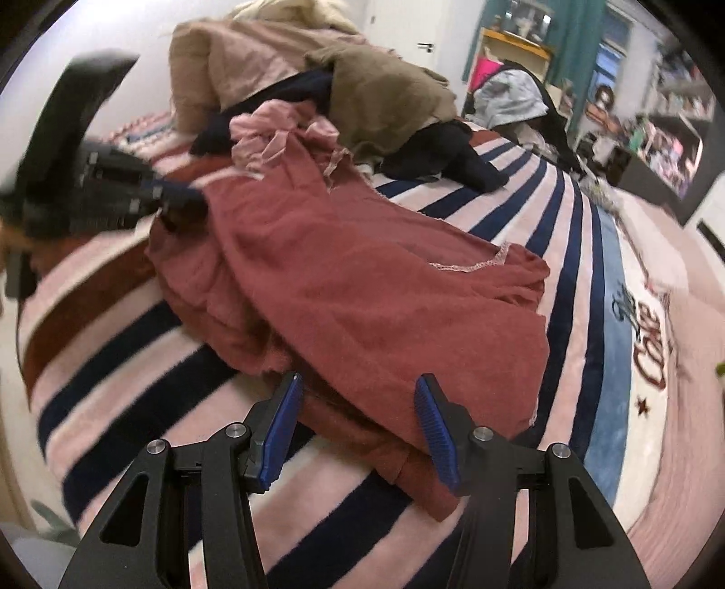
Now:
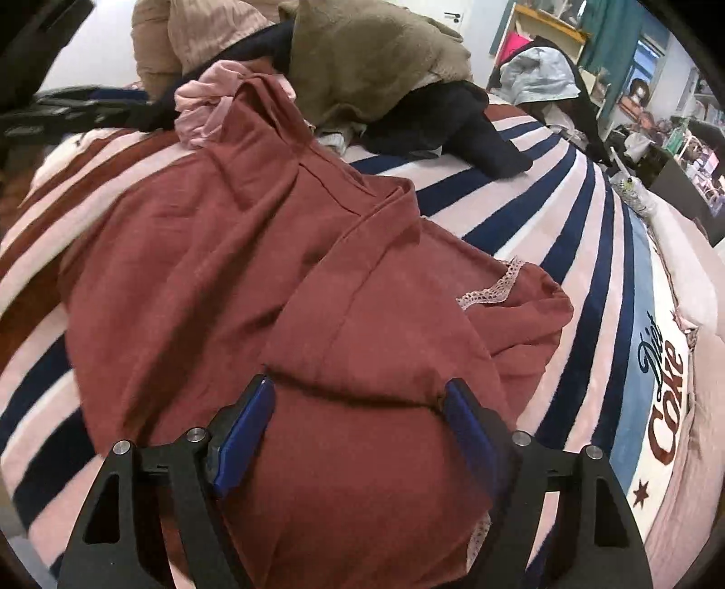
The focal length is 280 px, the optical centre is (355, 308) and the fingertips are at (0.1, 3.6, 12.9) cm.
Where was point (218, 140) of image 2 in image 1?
[272, 166]
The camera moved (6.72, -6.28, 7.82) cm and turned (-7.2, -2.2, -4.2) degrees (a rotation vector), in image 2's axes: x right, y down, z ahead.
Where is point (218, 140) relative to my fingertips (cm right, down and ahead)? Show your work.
In image 1: (272, 166)
Lens distortion: too large to triangulate
Estimated depth ≈ 22.2 cm
Right of the camera ≈ -14.0 cm
Down from the camera ≈ -17.1 cm
From the fingertips = (right, down, depth) − fingertips = (-14.0, -17.1, 22.2) − (0.1, 3.6, 12.9) = (-14.1, -20.7, 9.3) cm
Between the fingers? no
